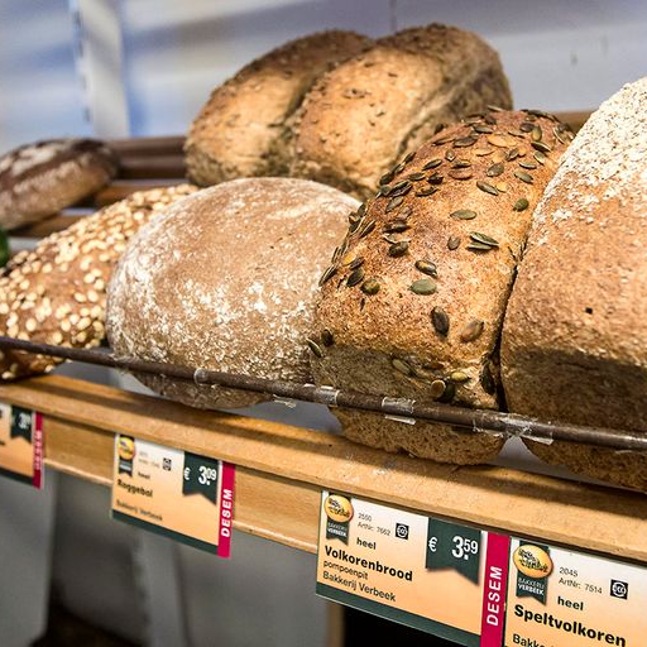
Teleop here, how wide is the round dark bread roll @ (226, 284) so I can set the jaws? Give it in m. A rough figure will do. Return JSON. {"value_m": 0.18}
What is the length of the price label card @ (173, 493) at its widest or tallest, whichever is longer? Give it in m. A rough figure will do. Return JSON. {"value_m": 0.09}
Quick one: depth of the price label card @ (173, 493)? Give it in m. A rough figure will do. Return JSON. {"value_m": 0.67}
